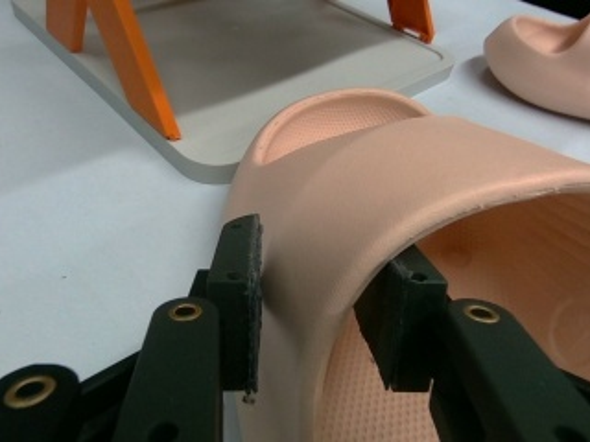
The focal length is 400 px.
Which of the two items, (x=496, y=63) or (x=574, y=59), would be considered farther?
(x=496, y=63)

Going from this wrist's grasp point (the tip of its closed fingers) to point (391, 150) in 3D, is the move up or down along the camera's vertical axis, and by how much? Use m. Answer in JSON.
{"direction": "up", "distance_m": 0.023}

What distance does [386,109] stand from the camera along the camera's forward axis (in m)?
0.19

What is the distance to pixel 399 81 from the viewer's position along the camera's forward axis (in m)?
0.27

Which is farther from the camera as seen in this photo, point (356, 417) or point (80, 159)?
point (80, 159)

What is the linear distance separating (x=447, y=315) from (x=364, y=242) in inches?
0.78

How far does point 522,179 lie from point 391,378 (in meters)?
0.05

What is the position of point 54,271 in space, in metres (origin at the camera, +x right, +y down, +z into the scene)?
(-0.090, 0.019, 0.143)

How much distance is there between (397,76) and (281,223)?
211mm

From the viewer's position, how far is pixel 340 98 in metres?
0.18

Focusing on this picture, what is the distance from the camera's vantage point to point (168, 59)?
24.5cm

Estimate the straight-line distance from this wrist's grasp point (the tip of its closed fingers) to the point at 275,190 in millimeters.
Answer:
20

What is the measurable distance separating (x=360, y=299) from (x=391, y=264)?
16mm

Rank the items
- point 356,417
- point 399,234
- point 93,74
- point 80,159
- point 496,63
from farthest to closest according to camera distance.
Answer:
point 496,63 > point 93,74 > point 80,159 > point 356,417 > point 399,234

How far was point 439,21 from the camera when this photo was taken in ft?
1.30

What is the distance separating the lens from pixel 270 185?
131mm

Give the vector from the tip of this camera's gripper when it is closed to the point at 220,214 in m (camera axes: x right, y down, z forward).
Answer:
(-0.037, -0.009, 0.062)

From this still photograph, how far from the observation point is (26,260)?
14.4cm

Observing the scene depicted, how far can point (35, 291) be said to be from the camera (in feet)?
0.45

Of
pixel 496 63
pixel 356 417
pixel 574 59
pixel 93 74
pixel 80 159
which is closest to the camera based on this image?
pixel 356 417

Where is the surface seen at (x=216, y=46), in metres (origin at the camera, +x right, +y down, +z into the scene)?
(-0.053, -0.118, 0.267)

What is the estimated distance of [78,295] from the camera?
5.43 inches

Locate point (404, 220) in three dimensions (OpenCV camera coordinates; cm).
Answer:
(2.1, 0.0, 7.9)

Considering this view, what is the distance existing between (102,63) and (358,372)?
0.714 ft

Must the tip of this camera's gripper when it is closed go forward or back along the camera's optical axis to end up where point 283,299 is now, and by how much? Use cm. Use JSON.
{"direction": "back", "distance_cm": 2.4}

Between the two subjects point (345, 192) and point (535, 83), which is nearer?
point (345, 192)
